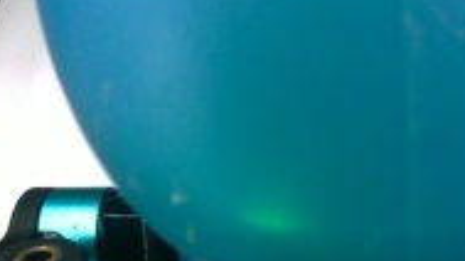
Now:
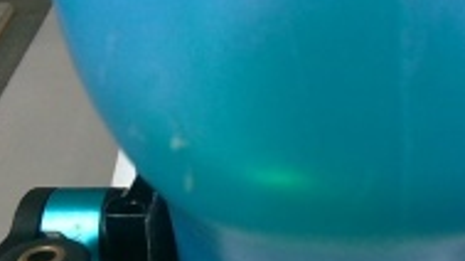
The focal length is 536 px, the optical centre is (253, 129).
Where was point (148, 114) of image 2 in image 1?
moved
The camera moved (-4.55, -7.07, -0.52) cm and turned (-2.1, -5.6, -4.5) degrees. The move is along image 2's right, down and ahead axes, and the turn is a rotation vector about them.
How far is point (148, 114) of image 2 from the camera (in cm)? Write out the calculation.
Same point in image 1: it moved, so can't triangulate
Depth ≈ 5.3 cm
